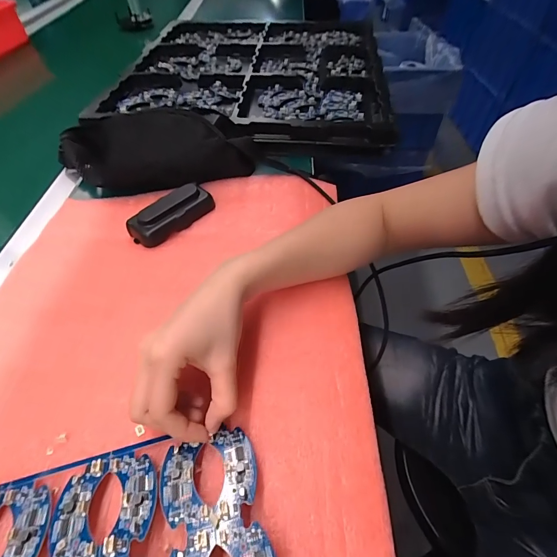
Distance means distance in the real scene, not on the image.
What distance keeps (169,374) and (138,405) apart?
0.036 metres

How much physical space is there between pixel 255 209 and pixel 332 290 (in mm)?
160

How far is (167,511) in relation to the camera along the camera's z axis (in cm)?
22.4

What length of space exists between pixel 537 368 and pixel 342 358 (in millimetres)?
243

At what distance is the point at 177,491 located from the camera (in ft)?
0.760

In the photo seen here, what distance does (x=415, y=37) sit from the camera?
1702 millimetres

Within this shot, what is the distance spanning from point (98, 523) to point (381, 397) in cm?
39.6

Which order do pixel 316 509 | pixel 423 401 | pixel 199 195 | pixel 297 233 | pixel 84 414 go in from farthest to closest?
pixel 423 401
pixel 199 195
pixel 297 233
pixel 84 414
pixel 316 509

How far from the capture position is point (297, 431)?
10.70 inches

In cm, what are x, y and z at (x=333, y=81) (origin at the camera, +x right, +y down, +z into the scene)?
(10.8, -38.8, 66.0)

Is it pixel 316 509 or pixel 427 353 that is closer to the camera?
pixel 316 509

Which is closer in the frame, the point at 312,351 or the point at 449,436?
the point at 312,351

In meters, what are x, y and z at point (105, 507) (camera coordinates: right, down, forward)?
(-0.125, 0.166, 0.242)

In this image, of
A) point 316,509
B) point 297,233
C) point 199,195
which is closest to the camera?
point 316,509

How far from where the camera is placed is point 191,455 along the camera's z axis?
250 millimetres

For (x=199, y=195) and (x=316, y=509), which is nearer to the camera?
(x=316, y=509)

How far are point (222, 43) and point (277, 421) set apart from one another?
34.74 inches

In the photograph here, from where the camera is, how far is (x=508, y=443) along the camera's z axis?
37.7cm

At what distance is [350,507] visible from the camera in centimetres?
24.0

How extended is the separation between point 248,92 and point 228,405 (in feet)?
1.898

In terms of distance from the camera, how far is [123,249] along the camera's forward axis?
406mm

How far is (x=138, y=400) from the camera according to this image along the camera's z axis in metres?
0.239

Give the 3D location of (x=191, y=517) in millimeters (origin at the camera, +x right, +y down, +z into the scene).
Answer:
(-57, 157, 220)
